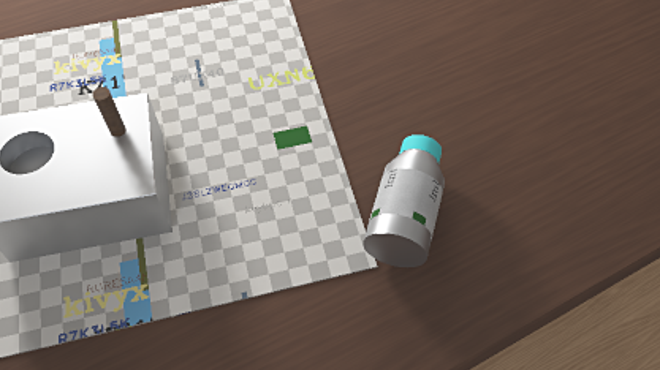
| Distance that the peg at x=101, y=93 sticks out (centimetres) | 3.9 |
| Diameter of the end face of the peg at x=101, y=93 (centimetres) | 1.1 |
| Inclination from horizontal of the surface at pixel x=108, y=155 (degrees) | 0 |
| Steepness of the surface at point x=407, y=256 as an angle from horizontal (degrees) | 90 |
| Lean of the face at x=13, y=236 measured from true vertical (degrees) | 0 |
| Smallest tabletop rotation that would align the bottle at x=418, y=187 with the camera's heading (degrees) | 17 |
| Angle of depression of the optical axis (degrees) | 56 |
